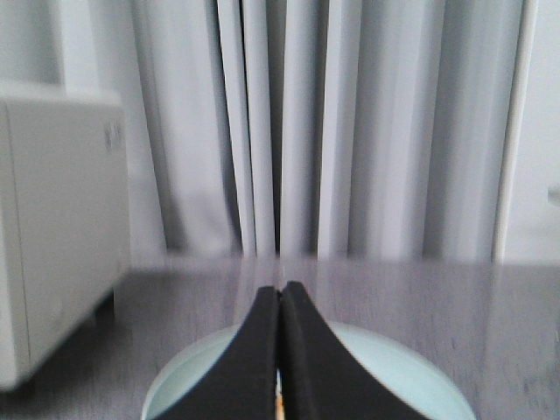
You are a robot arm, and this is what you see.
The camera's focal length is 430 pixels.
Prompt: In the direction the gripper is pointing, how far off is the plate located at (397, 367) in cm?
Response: The approach depth from the fingertips to the plate is about 16.0 cm.

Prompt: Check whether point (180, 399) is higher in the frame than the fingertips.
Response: No.

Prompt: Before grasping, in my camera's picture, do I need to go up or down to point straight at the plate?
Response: In image space, the end effector points at the plate after moving down.

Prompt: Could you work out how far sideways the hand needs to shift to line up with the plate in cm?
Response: The lateral offset of the plate from the gripper fingertips is 8.7 cm right.

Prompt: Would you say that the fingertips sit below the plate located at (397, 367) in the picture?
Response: No.

